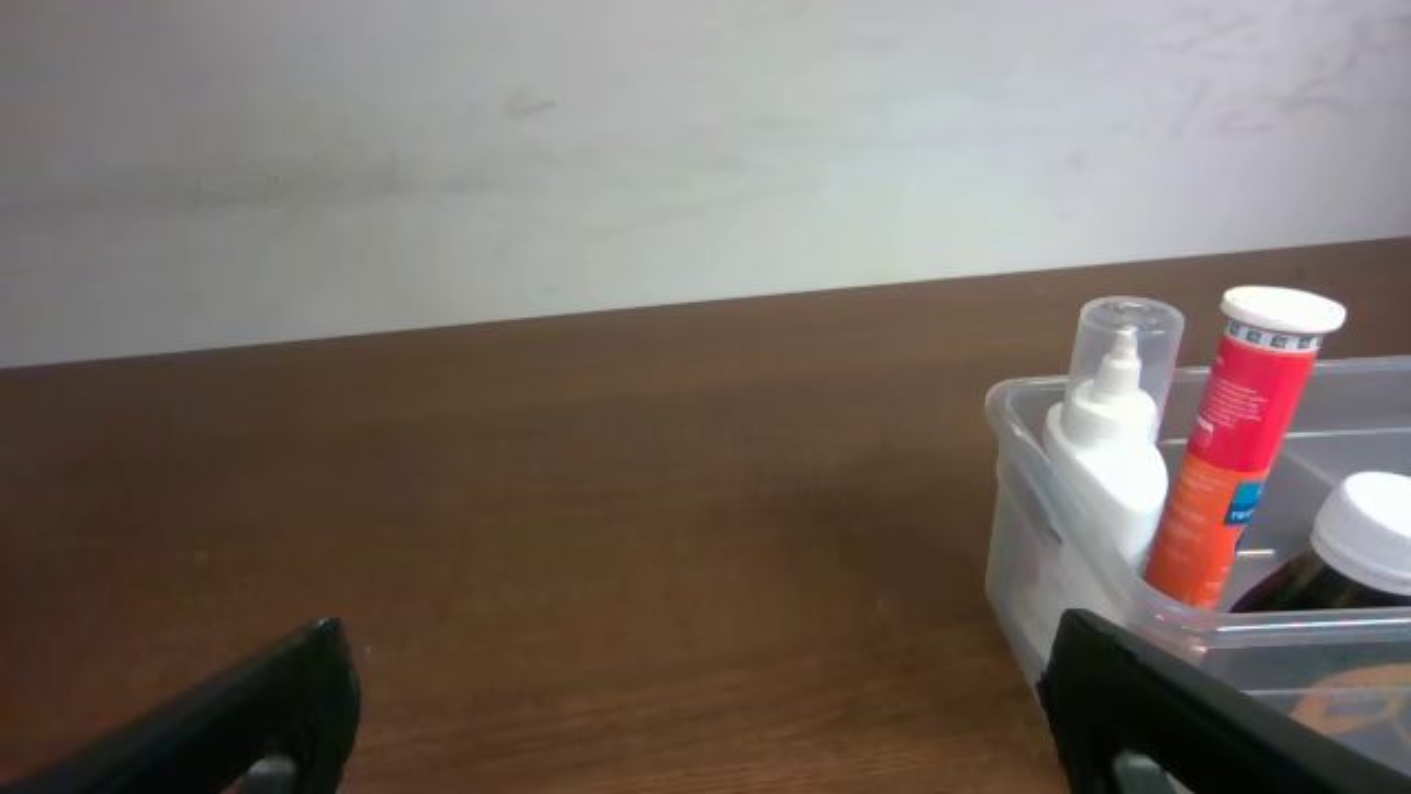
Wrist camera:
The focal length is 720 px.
To decrease the gap between the dark bottle at (1350,574) and the white bottle at (1099,426) by moving only the dark bottle at (1350,574), do I sweep it left or right in the image? -> left
Seen from the camera, does reaching the white bottle at (1099,426) from its left put the hand between the dark bottle at (1350,574) and the white bottle at (1099,426)? -> no
